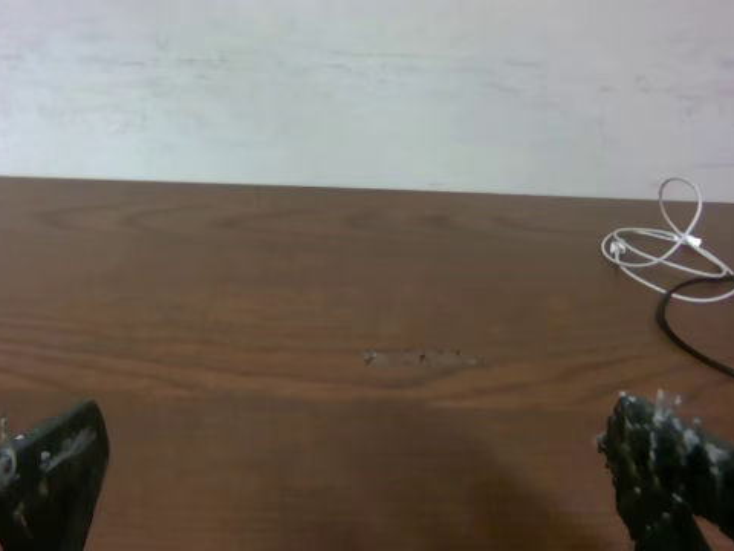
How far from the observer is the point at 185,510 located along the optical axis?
0.253m

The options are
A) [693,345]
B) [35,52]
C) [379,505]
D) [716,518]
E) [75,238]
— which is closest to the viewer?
[716,518]

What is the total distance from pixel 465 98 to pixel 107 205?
1.375 ft

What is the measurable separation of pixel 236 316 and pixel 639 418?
340mm

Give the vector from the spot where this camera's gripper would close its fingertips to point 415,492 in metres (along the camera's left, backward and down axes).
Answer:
(-0.030, -0.175, 0.083)

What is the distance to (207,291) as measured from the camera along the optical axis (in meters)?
0.416

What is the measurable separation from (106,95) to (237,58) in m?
0.161

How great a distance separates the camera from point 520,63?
1.770 feet

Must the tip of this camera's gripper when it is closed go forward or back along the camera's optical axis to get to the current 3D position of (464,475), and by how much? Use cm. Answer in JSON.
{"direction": "forward", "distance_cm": 18.6}

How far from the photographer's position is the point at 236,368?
34.2cm

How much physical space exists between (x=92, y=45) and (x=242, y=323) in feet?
1.246

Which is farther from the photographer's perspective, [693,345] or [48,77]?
[48,77]

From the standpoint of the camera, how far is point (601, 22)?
519 millimetres

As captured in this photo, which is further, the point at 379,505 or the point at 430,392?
the point at 430,392

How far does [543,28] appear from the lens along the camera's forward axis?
52.1 centimetres

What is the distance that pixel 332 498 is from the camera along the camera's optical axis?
0.264 m

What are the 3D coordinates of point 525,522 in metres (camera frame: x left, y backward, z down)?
(-0.081, -0.258, 0.127)

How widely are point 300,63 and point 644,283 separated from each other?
0.410 meters

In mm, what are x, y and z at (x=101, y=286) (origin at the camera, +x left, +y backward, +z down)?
(228, -415, 10)

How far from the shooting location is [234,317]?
390 millimetres

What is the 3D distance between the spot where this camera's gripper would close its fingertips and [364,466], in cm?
20.1

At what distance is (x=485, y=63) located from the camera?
53.9 centimetres

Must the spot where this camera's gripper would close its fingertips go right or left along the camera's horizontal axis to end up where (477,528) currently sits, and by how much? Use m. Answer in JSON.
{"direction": "right", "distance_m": 0.060}

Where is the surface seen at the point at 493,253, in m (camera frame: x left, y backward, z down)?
(-0.123, -0.494, -0.022)

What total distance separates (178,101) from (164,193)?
107 millimetres

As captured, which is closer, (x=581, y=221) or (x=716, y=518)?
(x=716, y=518)

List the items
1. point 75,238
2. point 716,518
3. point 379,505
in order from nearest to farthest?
point 716,518
point 379,505
point 75,238
